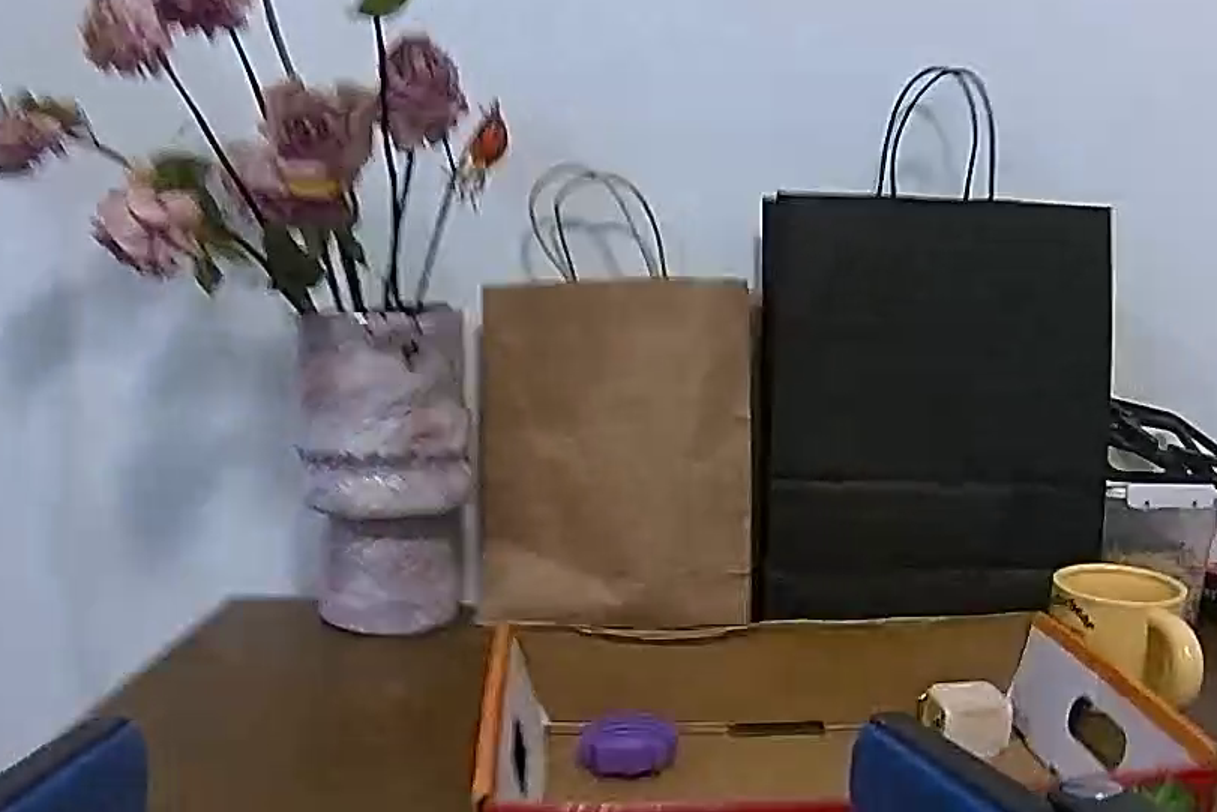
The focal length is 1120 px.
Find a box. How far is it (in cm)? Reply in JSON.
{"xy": [770, 704], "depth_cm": 64.2}
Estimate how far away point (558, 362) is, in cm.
84.2
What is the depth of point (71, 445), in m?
0.974
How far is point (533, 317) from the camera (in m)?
0.849
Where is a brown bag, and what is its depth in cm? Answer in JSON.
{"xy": [611, 386], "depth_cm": 82.8}
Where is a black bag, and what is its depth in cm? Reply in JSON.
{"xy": [937, 345], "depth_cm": 73.8}
